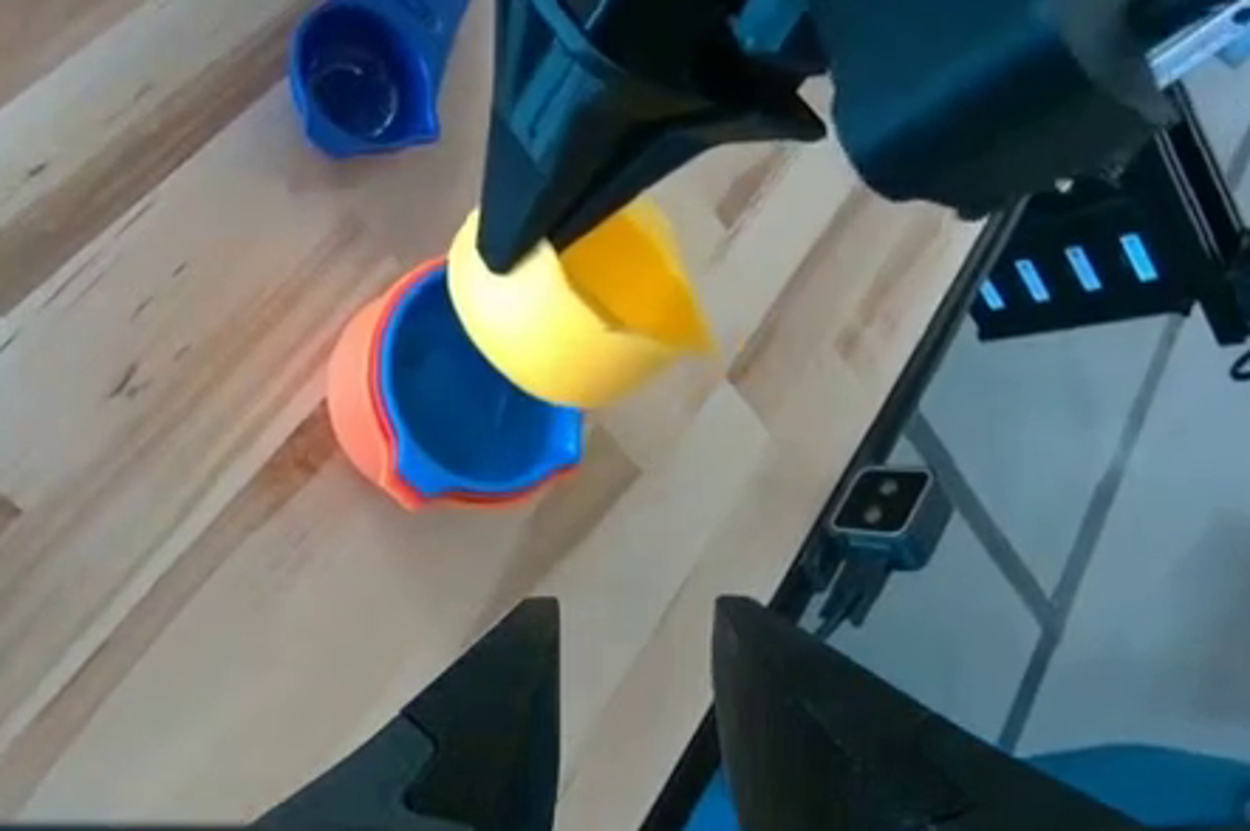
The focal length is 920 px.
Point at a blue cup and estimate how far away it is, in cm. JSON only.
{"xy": [371, 40], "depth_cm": 33.2}
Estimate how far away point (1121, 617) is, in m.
2.380
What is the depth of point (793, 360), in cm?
47.2
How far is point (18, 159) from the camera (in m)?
0.281
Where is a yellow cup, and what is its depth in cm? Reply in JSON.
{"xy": [578, 320], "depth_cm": 23.5}
